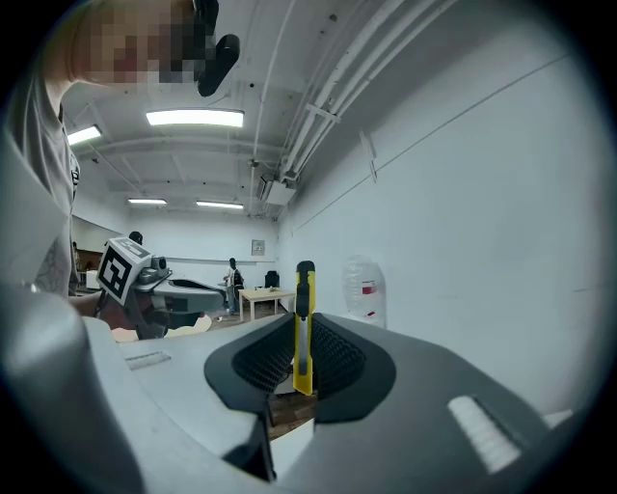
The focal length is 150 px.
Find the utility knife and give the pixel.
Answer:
(304,328)

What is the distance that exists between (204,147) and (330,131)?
2233 millimetres

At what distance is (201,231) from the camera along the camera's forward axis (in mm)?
4154

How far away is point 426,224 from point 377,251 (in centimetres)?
47.6

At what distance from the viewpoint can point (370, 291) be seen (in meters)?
1.070

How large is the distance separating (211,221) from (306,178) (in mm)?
3536

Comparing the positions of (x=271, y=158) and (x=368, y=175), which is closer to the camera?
(x=368, y=175)

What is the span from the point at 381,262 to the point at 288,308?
3.104 meters

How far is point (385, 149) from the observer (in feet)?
3.546

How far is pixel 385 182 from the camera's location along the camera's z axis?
1.115 meters

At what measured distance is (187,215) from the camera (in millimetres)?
4001

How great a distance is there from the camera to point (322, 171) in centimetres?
218.9

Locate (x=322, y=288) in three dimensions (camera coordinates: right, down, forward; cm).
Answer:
(22.3, 66.5, 205.9)

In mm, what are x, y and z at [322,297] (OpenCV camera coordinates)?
(224, 794, 2048)

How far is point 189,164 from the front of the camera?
2.453 meters

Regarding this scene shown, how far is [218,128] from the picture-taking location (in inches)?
72.74

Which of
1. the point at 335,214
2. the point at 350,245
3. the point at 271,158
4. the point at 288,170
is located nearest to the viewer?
the point at 350,245

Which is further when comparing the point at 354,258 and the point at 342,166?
the point at 342,166
